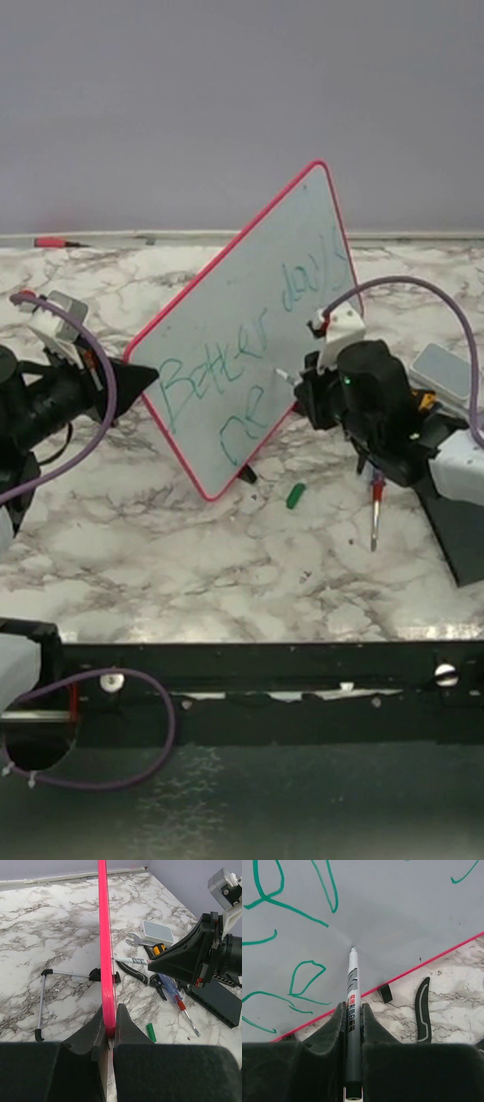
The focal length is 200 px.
Looking through the camera, the spot at <463, 972> is about 280 mm away.
A string stretched from the marker seen at <352, 983> to the spot at <291, 1032> would measure 147 mm.
The vector from the spot at <464, 928> to the spot at <296, 992> has a length of 215 mm.
